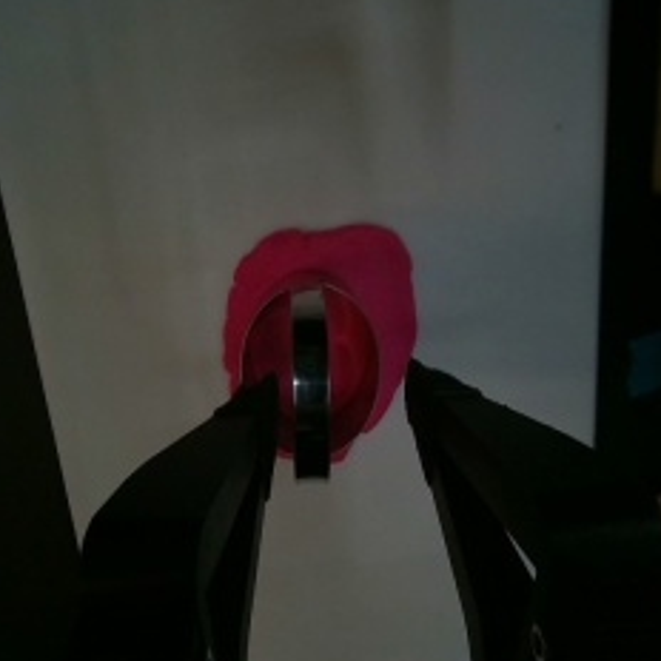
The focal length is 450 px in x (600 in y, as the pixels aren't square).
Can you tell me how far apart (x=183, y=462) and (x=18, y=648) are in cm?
23.5

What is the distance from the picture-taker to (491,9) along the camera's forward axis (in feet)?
0.676

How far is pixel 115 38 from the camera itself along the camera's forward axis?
0.193m

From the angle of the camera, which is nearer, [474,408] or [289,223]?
[474,408]

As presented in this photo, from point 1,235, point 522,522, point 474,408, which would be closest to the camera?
point 522,522

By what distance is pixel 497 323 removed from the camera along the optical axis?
0.231m

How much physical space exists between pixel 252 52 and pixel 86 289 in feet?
0.373

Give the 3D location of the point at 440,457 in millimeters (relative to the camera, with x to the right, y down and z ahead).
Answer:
(30, 26, 122)

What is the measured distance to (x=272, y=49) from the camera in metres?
0.200

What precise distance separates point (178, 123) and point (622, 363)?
0.800ft

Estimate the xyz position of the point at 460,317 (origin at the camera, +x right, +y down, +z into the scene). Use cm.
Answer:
(6.6, -0.5, 22.9)

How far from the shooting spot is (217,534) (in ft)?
0.265

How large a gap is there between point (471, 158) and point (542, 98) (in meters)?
0.039

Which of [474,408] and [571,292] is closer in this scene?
[474,408]

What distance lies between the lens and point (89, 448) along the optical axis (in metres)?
0.223

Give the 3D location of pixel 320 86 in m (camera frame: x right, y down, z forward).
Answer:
(-0.005, -0.083, 0.205)

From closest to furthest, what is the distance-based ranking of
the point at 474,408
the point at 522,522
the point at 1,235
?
1. the point at 522,522
2. the point at 474,408
3. the point at 1,235

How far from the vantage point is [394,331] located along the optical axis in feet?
0.739

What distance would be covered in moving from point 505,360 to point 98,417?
21.1cm

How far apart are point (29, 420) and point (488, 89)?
0.255m

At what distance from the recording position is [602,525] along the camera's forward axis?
7.1 cm

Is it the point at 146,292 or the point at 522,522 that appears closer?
the point at 522,522

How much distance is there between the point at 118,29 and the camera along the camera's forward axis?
19.2 cm
